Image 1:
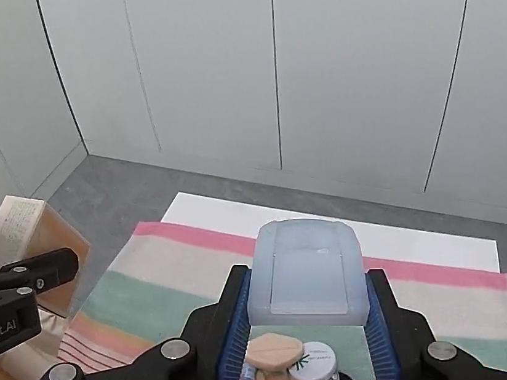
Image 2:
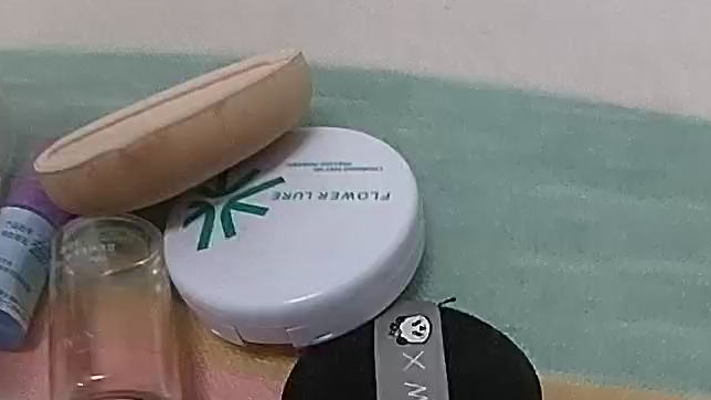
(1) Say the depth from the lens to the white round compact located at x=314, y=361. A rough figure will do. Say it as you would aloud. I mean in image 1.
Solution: Forty centimetres.
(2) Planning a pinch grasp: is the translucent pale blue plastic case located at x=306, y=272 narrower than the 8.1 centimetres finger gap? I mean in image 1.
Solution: Yes.
